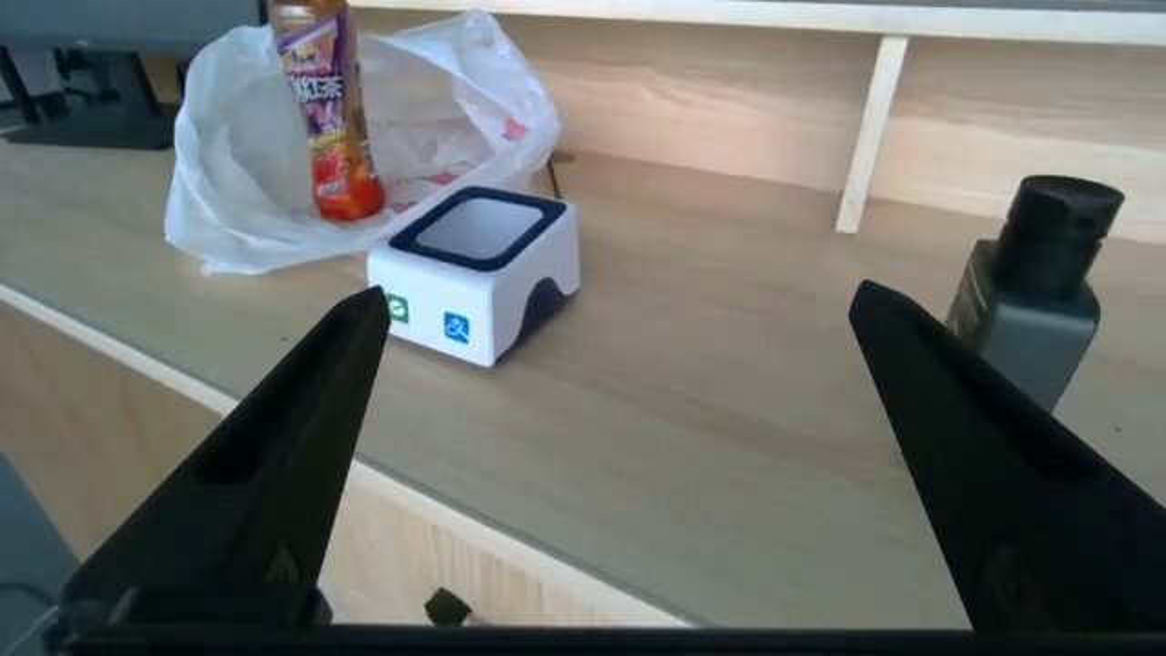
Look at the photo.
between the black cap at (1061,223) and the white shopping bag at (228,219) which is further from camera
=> the white shopping bag
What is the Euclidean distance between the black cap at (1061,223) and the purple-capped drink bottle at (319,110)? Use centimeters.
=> 51.8cm
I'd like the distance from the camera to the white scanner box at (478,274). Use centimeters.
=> 34.3cm
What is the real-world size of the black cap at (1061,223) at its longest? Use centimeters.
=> 4.4cm
